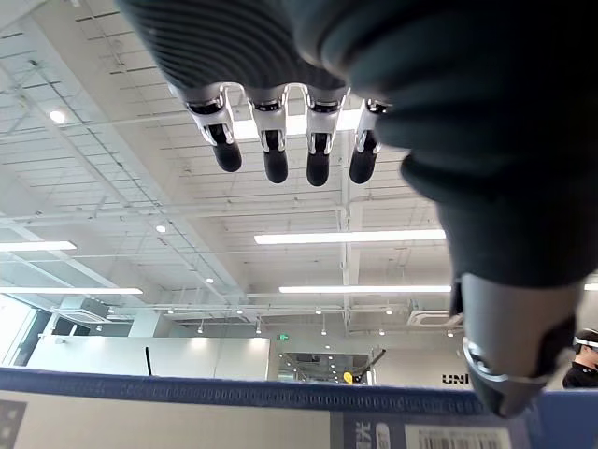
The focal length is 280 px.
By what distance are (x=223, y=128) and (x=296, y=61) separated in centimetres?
7.4

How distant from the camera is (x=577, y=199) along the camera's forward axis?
1.74 inches

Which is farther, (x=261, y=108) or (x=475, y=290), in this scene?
(x=261, y=108)

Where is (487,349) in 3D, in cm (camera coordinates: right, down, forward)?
(4.4, 2.9, 7.0)

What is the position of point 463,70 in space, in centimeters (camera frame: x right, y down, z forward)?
(2.2, -2.3, 4.1)

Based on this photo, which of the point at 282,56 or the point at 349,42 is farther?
the point at 282,56

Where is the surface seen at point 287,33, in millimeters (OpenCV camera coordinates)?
(-5, -44, 64)

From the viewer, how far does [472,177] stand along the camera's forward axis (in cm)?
4.8

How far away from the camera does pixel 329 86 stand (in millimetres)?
94

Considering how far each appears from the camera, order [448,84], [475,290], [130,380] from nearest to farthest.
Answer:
[448,84], [475,290], [130,380]

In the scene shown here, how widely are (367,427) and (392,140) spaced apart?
3.98 inches

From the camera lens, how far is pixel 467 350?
0.236ft

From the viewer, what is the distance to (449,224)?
0.193 ft

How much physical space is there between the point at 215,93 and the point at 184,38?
0.03 meters

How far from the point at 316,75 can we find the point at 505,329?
83mm

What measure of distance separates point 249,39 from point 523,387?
106 millimetres

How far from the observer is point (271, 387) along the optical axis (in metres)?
0.11

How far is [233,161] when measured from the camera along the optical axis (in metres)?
0.18

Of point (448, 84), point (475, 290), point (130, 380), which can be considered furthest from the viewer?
point (130, 380)

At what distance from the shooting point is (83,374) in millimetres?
111

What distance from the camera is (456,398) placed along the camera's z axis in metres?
0.11

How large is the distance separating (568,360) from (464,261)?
0.05m

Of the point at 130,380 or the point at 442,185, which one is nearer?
the point at 442,185
